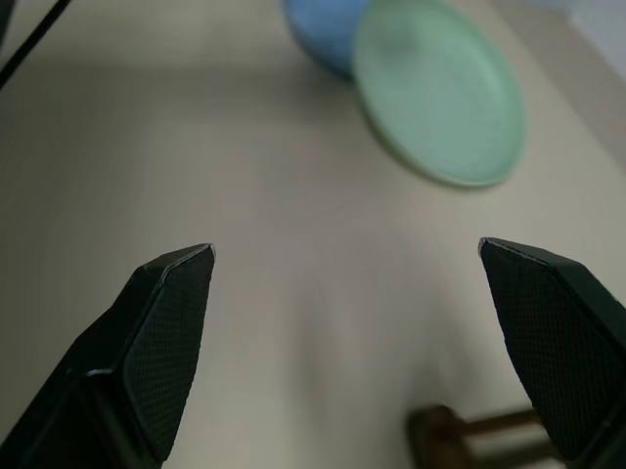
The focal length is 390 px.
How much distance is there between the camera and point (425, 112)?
358mm

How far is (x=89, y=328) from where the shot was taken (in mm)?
63

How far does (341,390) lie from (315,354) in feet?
0.07

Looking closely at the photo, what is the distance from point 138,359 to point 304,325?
0.523 feet

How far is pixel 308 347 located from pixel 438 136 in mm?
234

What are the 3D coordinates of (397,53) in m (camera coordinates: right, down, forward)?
(0.086, -0.174, 0.366)

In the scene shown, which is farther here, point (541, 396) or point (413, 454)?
point (413, 454)

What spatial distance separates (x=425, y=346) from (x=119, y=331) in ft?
0.65

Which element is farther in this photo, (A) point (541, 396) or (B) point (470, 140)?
(B) point (470, 140)

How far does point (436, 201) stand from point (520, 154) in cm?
13.8

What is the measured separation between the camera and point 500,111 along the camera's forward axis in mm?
398

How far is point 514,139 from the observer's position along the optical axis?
1.259 ft

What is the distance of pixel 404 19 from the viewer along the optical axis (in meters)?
0.36

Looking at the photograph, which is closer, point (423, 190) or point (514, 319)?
point (514, 319)

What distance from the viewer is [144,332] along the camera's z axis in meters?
0.06

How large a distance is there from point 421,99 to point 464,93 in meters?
0.06

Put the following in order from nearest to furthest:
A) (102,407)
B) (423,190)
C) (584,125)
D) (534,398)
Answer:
(102,407)
(534,398)
(423,190)
(584,125)

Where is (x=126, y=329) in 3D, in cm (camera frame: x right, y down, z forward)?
(-2.9, 1.5, 6.1)

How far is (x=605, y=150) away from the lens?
42.6 centimetres

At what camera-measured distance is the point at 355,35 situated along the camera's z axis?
0.34m

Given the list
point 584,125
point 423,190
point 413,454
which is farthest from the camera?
point 584,125

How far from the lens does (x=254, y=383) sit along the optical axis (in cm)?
19.0

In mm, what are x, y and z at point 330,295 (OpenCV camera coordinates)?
(13, 36, 230)
